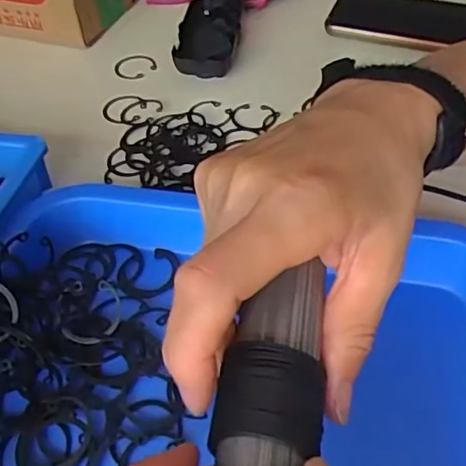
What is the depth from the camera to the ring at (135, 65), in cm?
53.9
